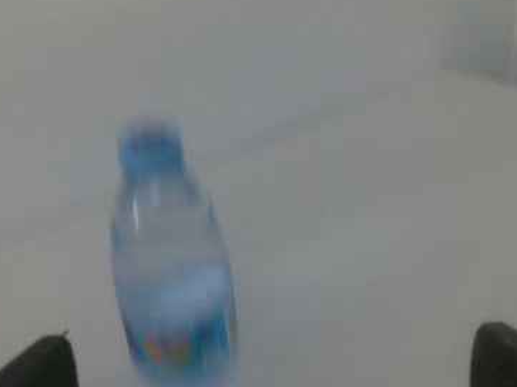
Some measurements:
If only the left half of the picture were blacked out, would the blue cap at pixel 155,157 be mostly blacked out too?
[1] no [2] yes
[2]
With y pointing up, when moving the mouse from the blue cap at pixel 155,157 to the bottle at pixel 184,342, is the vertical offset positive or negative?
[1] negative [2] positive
[1]
